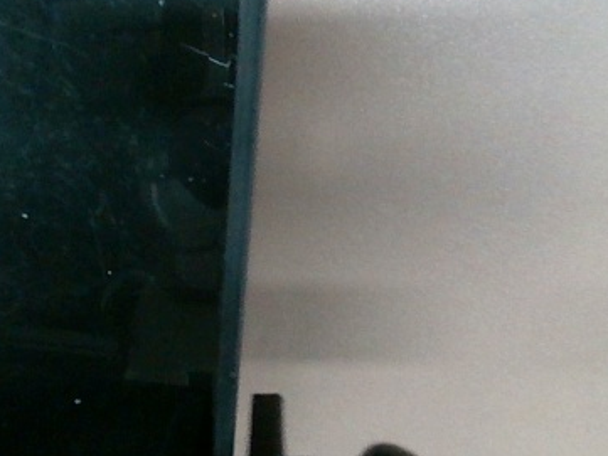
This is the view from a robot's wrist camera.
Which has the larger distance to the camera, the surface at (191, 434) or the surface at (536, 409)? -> The surface at (536, 409)
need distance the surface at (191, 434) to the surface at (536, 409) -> 14.8 centimetres
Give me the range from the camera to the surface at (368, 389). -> 23.9 centimetres
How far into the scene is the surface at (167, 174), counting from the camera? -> 21.5 centimetres
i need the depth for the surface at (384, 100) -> 20.2 centimetres
